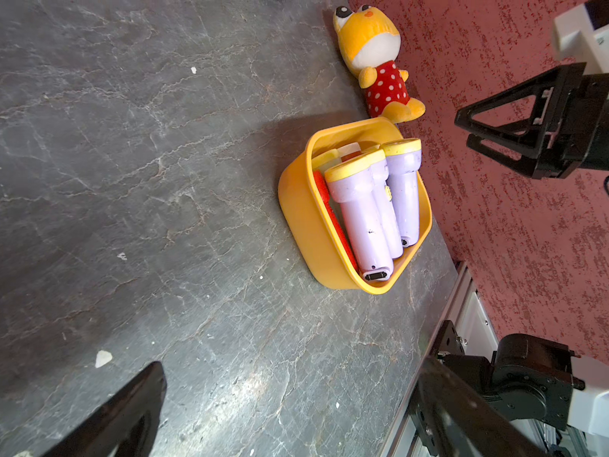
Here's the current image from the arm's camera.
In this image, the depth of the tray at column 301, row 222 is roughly 25.4 cm.
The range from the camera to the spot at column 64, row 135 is 16.4 cm.
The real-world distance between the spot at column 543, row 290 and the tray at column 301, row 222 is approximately 60.7 cm.
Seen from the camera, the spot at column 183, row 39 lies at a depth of 24.8 cm.
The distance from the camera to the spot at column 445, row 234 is 64.9 cm.
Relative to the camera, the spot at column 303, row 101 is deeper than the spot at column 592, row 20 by 12.1 cm.
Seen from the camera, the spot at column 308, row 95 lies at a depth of 37.1 cm.
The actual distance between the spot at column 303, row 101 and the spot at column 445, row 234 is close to 48.8 cm.
